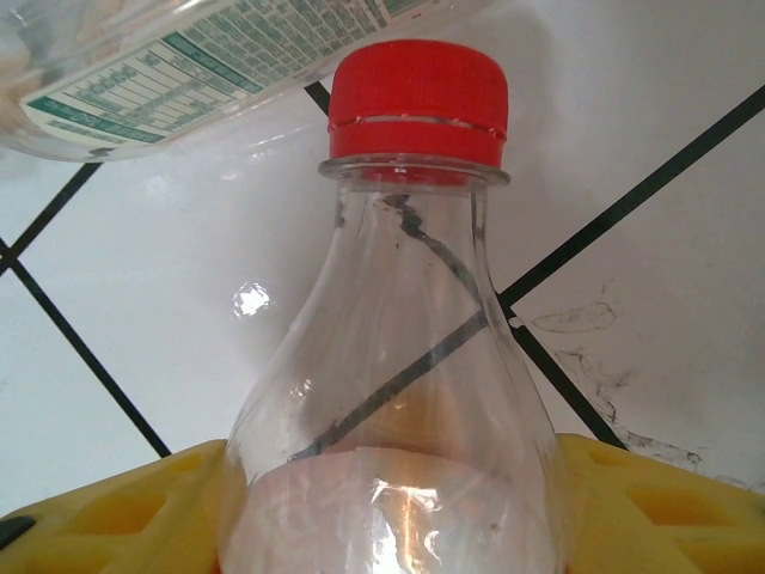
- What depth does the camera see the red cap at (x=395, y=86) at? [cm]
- The red cap at (x=395, y=86) sits about 7 centimeters away.
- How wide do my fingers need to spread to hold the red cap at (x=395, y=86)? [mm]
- Best guess: 16 millimeters.
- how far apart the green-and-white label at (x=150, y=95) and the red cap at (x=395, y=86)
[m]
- My estimate is 0.05 meters.
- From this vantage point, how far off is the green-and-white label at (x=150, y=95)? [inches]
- Maybe 3 inches.
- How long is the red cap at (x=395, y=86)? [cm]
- Approximately 3 centimeters.
